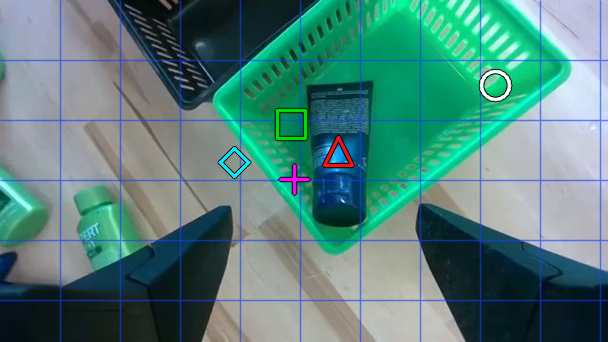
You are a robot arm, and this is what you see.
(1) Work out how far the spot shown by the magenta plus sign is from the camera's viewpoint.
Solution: 0.186 m.
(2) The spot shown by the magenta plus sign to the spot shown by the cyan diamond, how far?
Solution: 0.065 m.
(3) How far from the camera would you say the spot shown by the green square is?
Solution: 0.220 m.
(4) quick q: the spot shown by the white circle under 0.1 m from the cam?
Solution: No.
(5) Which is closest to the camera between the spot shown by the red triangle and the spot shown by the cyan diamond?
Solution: The spot shown by the red triangle.
